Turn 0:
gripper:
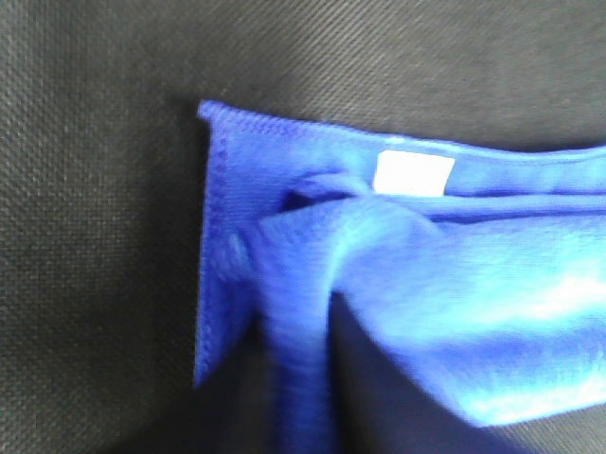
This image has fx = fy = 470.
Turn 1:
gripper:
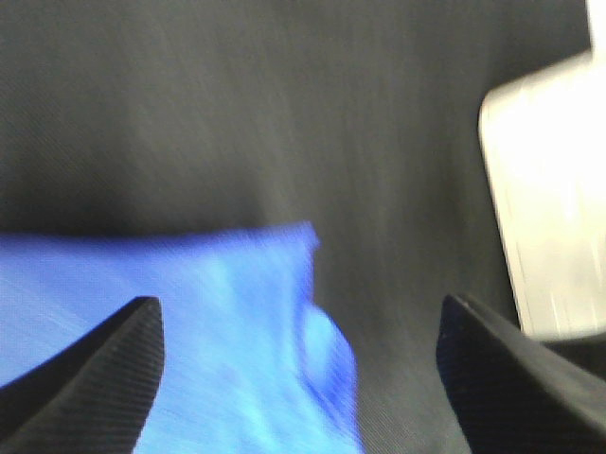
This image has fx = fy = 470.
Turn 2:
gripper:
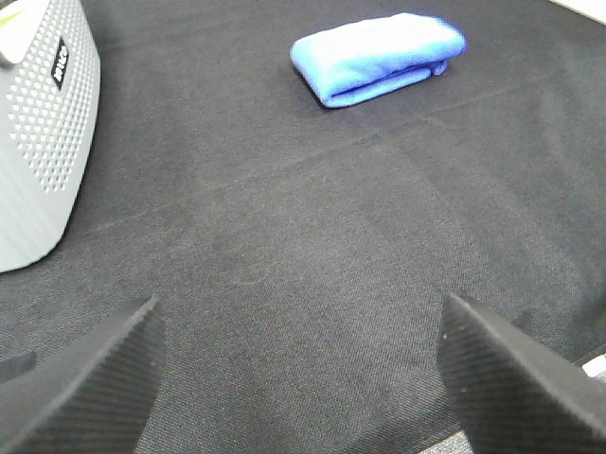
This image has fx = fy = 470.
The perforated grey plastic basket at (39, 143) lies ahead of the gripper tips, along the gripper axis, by 281 mm.
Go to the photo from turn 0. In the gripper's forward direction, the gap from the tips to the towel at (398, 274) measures 21 mm.
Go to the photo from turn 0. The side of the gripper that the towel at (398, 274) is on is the right.
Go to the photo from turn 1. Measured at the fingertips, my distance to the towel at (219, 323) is 136 mm.
